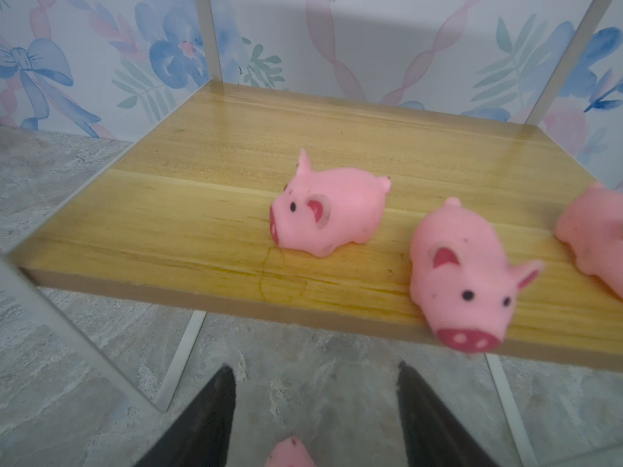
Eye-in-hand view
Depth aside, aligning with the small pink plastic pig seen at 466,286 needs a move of 45 mm right and 38 mm up.
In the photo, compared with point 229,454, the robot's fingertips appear higher.
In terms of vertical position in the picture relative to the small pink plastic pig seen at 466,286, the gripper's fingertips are further down.
